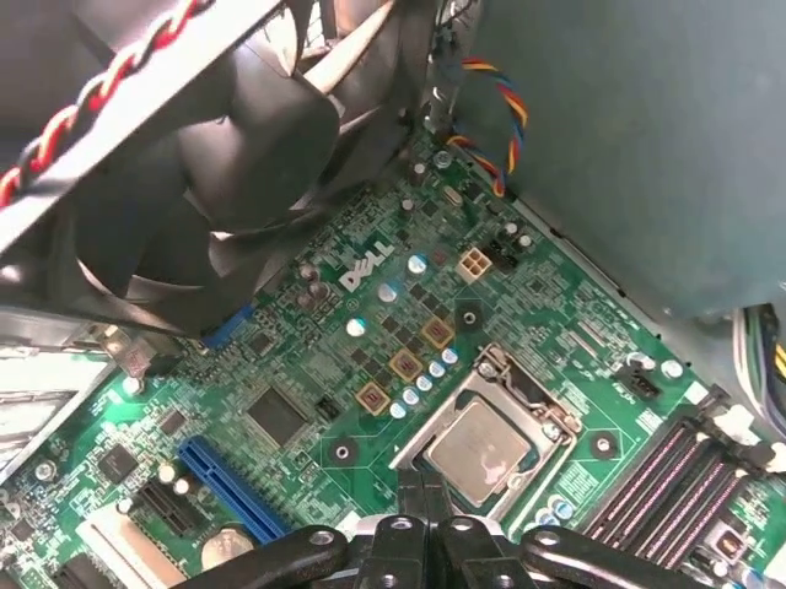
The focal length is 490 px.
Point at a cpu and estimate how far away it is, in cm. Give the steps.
Position in the image: (482, 448)
Endpoints: (450, 424), (508, 481)
Apparent span = √((508 - 450)² + (481 - 424)²) = 81 px
True span ≈ 3.1 cm
Depth = focal length · true span / apparent span = 490 · 3.1 / 81 = 18.8 cm
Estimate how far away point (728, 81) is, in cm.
10.7
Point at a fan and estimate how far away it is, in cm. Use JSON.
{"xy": [186, 221], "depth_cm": 10.5}
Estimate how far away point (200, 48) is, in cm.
6.1
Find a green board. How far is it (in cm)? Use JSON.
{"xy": [547, 308], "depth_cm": 20.2}
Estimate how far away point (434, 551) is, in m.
0.110
